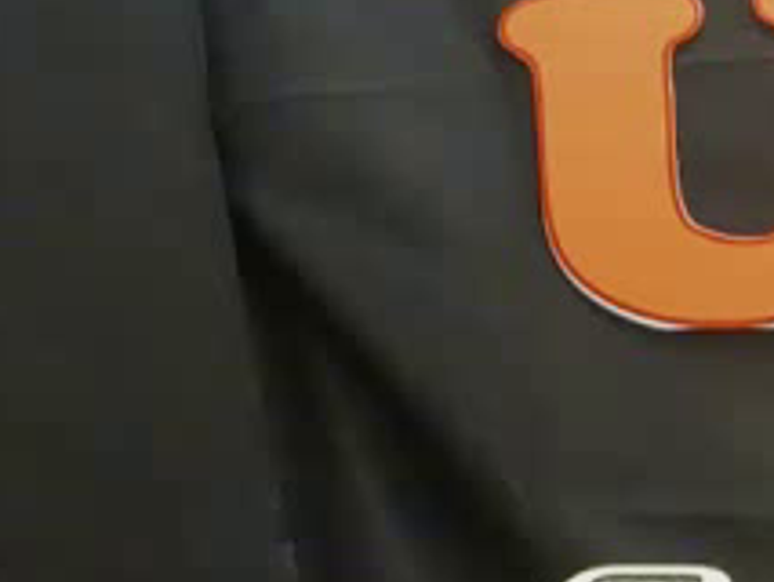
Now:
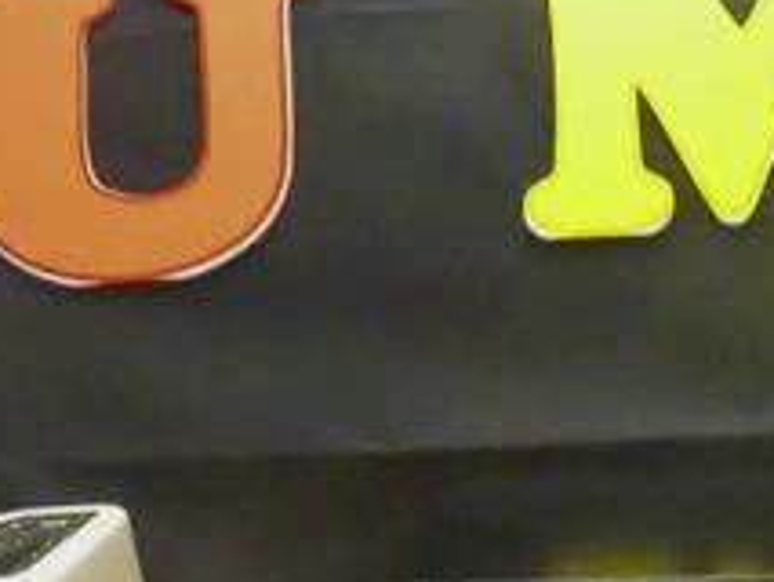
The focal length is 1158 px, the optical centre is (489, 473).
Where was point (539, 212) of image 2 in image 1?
out of view
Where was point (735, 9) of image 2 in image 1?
out of view
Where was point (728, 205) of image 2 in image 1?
out of view
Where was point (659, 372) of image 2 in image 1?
out of view
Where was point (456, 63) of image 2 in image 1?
out of view
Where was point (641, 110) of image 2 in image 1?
out of view
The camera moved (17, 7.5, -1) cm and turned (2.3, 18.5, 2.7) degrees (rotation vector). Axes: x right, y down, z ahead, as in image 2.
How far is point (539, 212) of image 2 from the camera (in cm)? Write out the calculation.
Same point in image 1: out of view, so can't triangulate
Estimated depth ≈ 81.2 cm
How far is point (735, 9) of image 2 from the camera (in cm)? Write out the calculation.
Same point in image 1: out of view, so can't triangulate
Estimated depth ≈ 77.5 cm
